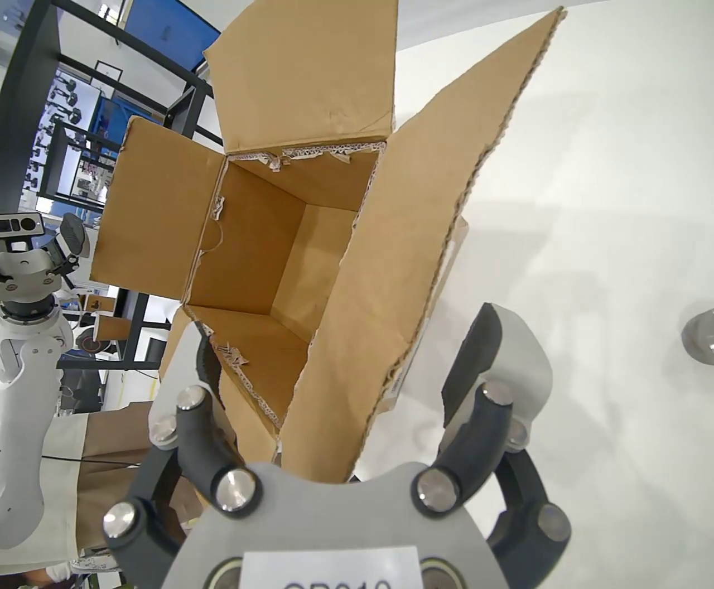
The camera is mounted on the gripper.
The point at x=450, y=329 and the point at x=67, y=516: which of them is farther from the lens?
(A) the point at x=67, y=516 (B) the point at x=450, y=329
(A)

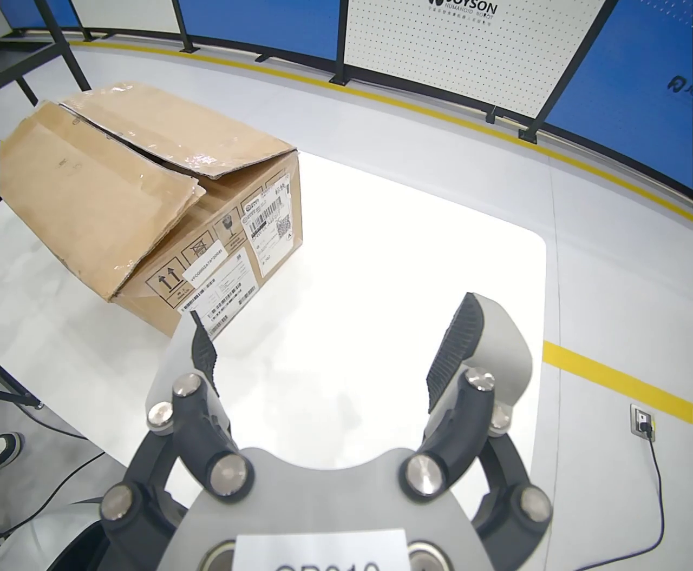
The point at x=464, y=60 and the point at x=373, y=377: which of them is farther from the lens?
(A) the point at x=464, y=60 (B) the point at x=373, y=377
(A)

